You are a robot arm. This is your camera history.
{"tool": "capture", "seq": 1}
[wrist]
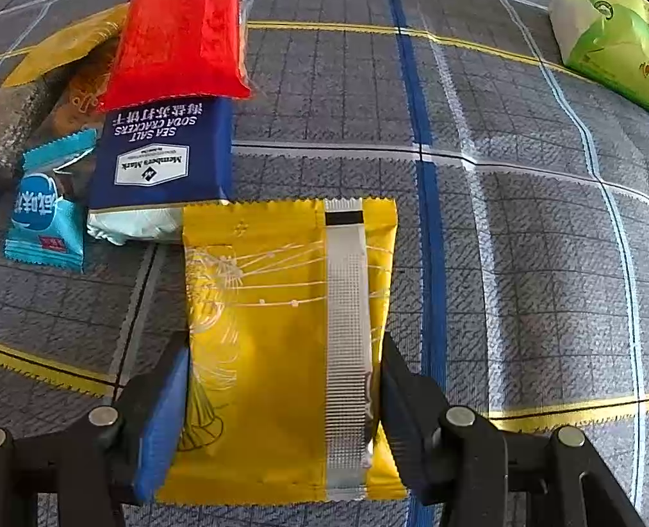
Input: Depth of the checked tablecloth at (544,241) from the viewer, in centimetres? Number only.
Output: 14.7
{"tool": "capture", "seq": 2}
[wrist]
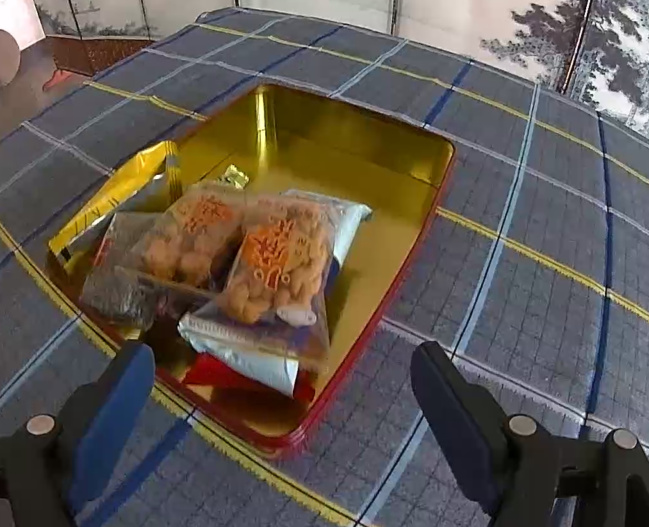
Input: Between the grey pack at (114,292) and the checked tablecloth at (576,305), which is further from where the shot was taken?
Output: checked tablecloth
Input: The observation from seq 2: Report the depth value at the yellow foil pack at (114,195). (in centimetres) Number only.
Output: 19.8
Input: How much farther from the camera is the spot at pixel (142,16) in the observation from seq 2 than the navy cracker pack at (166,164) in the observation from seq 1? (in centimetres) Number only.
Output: 106.3
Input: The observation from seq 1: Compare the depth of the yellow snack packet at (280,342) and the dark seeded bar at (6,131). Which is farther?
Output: dark seeded bar
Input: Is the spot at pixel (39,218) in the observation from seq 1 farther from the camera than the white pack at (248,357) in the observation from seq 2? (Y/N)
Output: N.
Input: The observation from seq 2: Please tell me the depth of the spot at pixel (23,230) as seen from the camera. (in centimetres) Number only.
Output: 25.8
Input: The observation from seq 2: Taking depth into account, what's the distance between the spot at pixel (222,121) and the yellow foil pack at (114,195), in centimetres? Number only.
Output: 12.0
